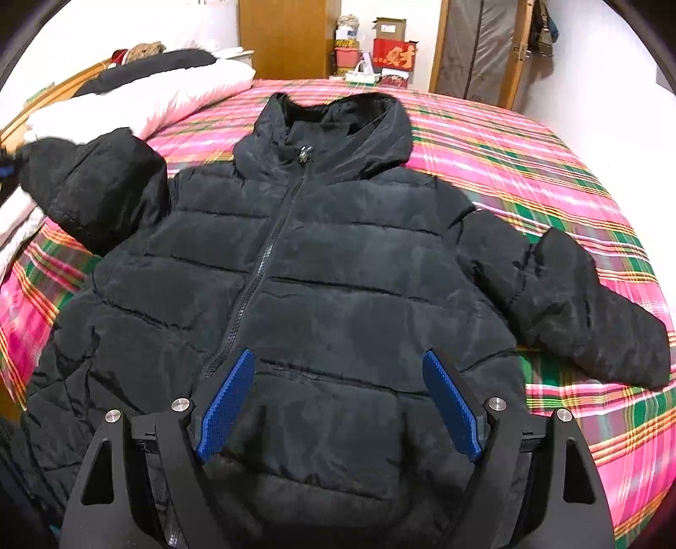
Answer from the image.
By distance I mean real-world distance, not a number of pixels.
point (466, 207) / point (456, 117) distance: 23 inches
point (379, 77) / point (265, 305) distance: 100 inches
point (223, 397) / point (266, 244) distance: 7 inches
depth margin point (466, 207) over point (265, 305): 3 inches
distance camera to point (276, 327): 7 inches
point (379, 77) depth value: 71 inches
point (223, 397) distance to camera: 3 inches
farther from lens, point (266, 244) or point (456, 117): point (456, 117)
